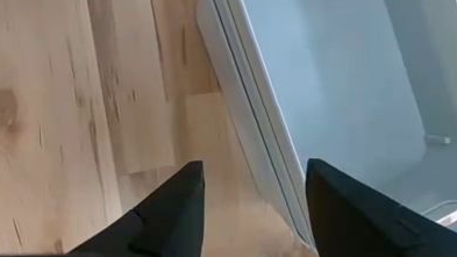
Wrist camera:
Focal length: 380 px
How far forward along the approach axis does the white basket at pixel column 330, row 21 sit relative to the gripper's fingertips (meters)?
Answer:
0.22 m
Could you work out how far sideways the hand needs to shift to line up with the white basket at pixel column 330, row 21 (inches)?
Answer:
right 3 in
